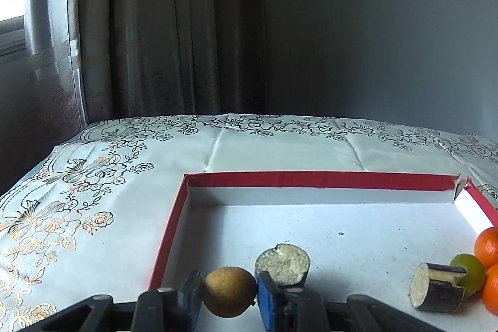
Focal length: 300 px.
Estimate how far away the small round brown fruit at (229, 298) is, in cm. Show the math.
Real size ~ 2.5 cm
Edge pixels: (229, 266), (229, 317)
Apparent size = 317 - 266 = 51 px
Depth = focal length * real size / apparent size = 300 * 2.5 / 51 = 14.7 cm
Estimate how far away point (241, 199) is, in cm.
28.2
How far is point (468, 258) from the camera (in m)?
0.170
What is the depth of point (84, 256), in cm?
23.3
